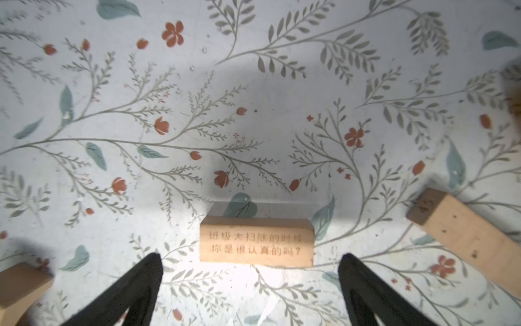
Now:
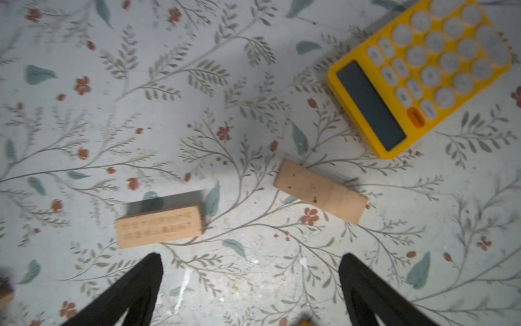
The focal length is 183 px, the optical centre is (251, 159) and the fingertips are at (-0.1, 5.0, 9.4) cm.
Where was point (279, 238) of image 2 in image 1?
[398, 284]
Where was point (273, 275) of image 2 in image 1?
out of view
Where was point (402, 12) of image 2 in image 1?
out of view
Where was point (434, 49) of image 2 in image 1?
out of view
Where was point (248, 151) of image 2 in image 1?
[382, 168]
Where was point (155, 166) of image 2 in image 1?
[254, 161]
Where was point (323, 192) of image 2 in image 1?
[488, 246]
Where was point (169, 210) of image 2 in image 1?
[273, 226]
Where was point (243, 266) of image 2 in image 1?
[343, 308]
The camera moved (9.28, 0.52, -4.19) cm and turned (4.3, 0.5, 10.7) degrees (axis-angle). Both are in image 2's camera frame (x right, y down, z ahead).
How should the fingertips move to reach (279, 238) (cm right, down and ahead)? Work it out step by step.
Match in image 1: (398, 284)
Lens distortion: small
Without the rotation = (398, 284) rotated by (-4.3, -0.5, -10.7) degrees = (425, 273)
Shift in x = 425 - 279 = 146 px
Pixels from centre = 425 - 251 = 174 px
Depth = (focal length * move right - pixels from centre * move ahead) / shift = (183 * 9.28 - 174 * (-4.19)) / 146 = (1698.24 - (-729.06)) / 146 = 2427.3 / 146 = 16.6 cm
Right of the camera: about 2.6 cm
Down from the camera: about 6.7 cm
Offset = (right, down, depth) - fingertips = (2.6, 6.7, 16.6) - (-0.1, 5.0, 9.4) = (2.7, 1.7, 7.2) cm
Is that point where the fingertips would close? no
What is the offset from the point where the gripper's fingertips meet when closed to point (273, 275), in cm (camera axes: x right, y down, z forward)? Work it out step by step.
Match in image 1: out of view, so can't triangulate
Depth by eye: about 16.8 cm
Right of the camera: about 2.1 cm
Down from the camera: about 10.1 cm
Offset = (right, down, depth) - fingertips = (2.1, 10.1, 16.8) - (-0.1, 5.0, 9.4) = (2.2, 5.1, 7.4) cm
Is that point where the fingertips would close? no
